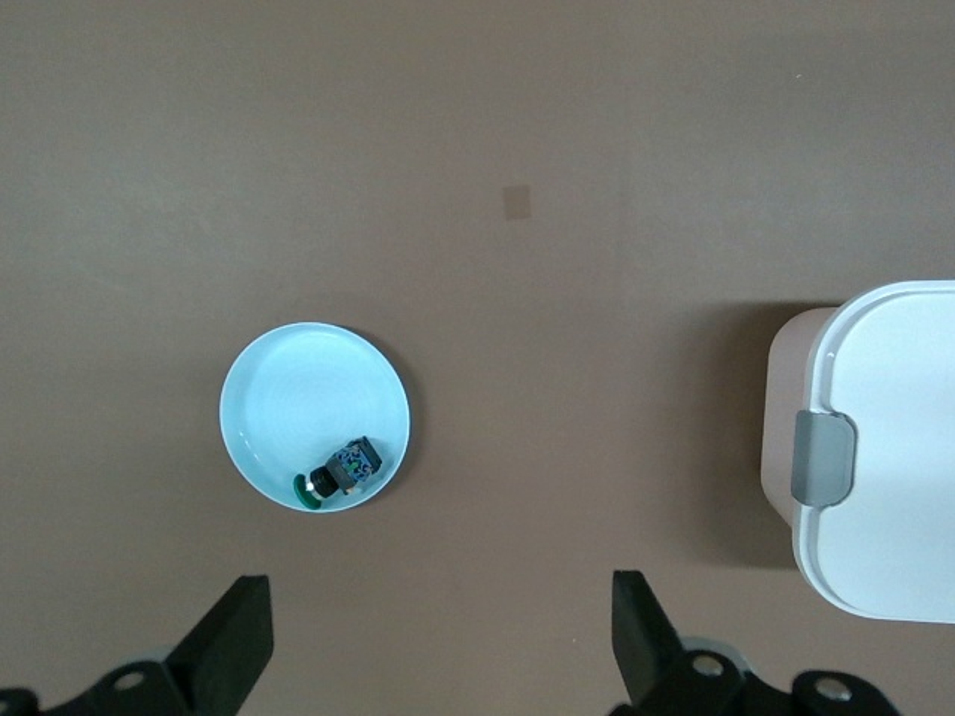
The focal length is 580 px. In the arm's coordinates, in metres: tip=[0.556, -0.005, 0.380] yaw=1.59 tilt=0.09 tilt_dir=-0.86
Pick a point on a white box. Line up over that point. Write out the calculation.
White box: pixel (896, 448)
Going straight down, the gripper lands at: (501, 369)
Offset right in the picture ≈ 0.268 m
Offset up in the picture ≈ -0.030 m
Picture right, in the arm's axes = (cos(yaw), sin(yaw)) = (cos(1.59), sin(1.59)) = (-0.019, 1.000)
Picture up, in the arm's axes = (-sin(yaw), cos(yaw)) = (-1.000, -0.019)
Move = offset right · picture right + offset up · picture up = 0.268 · (-0.019, 1.000) + (-0.030) · (-1.000, -0.019) = (0.025, 0.269) m
Target = tip + move = (0.556, -0.005) + (0.025, 0.269) = (0.581, 0.264) m
Length of the move = √(0.025² + 0.269²) = 0.270 m
Lined up to begin with (within 0.02 m)? 0.270 ≥ 0.02, so no
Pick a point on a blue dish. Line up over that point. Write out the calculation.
Blue dish: pixel (308, 404)
Going straight down, the gripper lands at: (501, 369)
Offset right in the picture ≈ -0.189 m
Offset up in the picture ≈ -0.034 m
Picture right, in the arm's axes = (cos(yaw), sin(yaw)) = (cos(1.59), sin(1.59)) = (-0.019, 1.000)
Picture up, in the arm's axes = (-sin(yaw), cos(yaw)) = (-1.000, -0.019)
Move = offset right · picture right + offset up · picture up = -0.189 · (-0.019, 1.000) + (-0.034) · (-1.000, -0.019) = (0.038, -0.188) m
Target = tip + move = (0.556, -0.005) + (0.038, -0.188) = (0.594, -0.193) m
Length of the move = √(0.038² + (-0.188)²) = 0.192 m
Lined up to begin with (within 0.02 m)? 0.192 ≥ 0.02, so no
